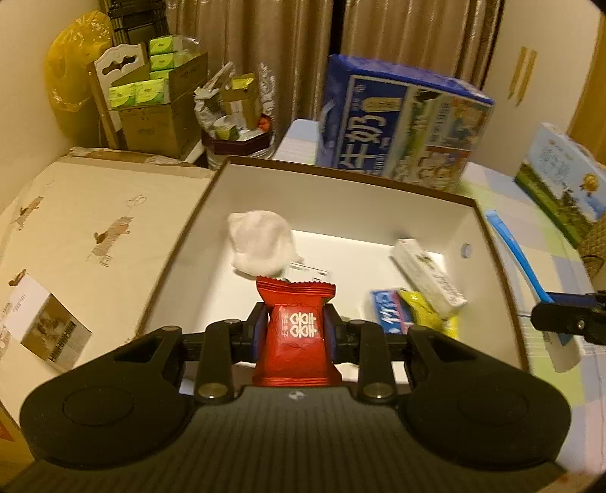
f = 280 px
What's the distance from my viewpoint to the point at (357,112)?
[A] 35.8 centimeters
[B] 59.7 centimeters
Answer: [A]
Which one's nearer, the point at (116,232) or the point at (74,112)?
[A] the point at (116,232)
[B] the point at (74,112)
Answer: [A]
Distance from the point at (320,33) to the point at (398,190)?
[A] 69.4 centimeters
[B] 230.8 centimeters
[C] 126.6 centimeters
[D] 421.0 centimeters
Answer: [C]
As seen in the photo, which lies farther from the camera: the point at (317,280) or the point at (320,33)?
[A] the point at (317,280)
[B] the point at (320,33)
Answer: [B]
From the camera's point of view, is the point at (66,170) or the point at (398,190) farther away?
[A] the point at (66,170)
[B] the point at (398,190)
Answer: [A]
